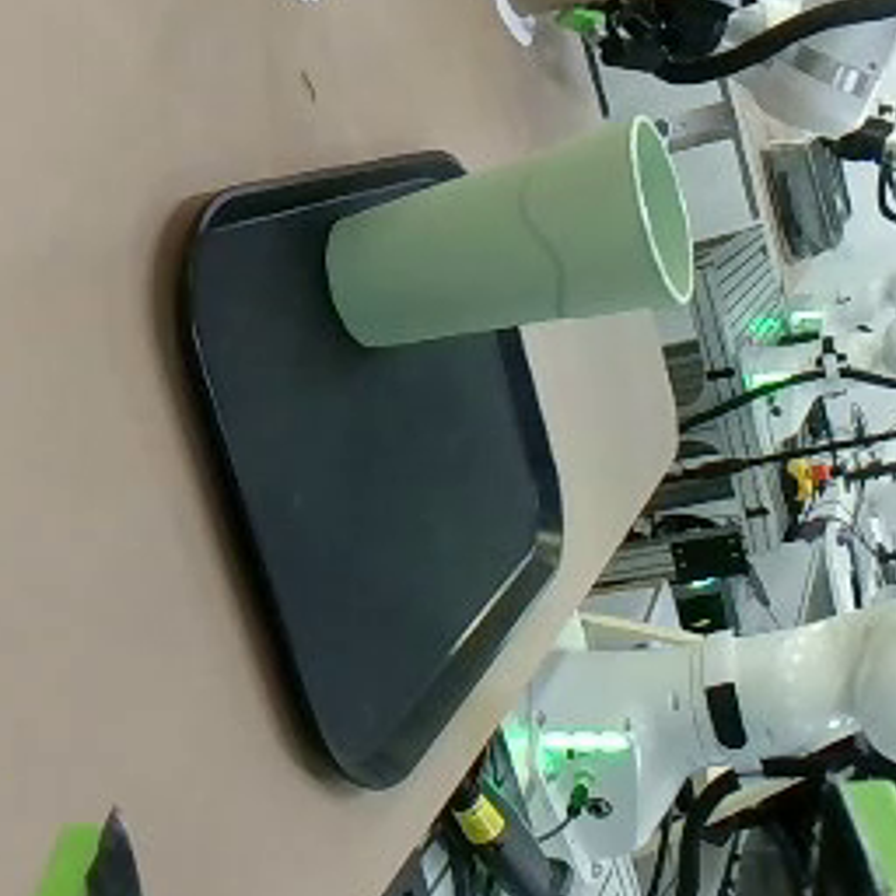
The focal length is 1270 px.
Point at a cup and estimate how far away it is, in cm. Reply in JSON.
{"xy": [575, 232], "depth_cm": 53.5}
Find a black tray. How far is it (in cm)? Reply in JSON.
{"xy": [390, 477], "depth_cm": 61.2}
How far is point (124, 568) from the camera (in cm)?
41.9
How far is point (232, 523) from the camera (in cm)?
48.6
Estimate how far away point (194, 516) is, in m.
0.46
